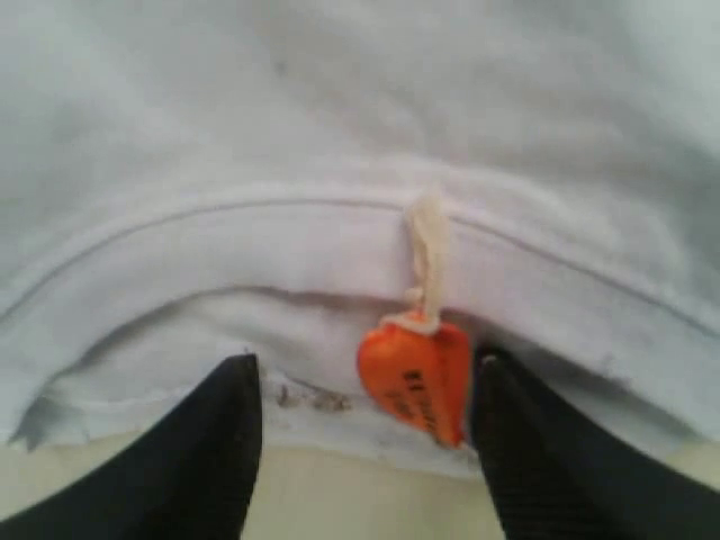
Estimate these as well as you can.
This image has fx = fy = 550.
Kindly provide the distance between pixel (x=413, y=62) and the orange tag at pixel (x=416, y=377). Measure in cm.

6.1cm.

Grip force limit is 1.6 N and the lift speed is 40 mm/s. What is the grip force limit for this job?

1.6 N

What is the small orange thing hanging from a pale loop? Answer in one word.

Tag

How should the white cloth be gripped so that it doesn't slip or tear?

Pinch a fold gently but firmly

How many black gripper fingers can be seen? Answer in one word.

Two

